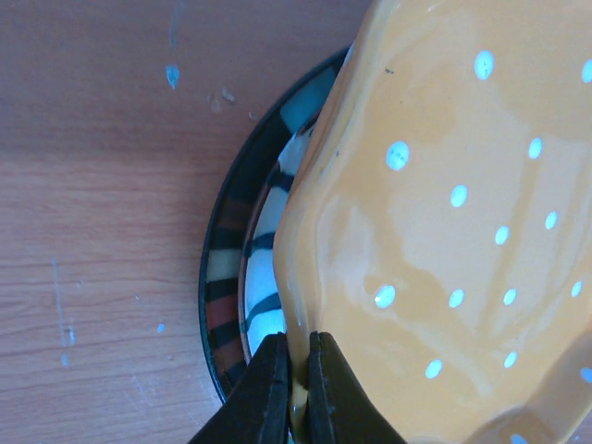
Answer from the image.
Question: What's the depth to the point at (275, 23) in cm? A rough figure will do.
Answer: 15

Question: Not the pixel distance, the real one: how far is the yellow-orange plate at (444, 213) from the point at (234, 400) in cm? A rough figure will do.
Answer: 10

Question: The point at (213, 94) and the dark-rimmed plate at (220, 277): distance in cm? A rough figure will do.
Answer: 8

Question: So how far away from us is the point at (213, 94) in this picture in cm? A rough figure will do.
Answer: 15

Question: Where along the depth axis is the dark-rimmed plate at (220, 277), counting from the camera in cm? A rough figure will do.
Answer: 14

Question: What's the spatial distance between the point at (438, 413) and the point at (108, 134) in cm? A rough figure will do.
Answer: 18

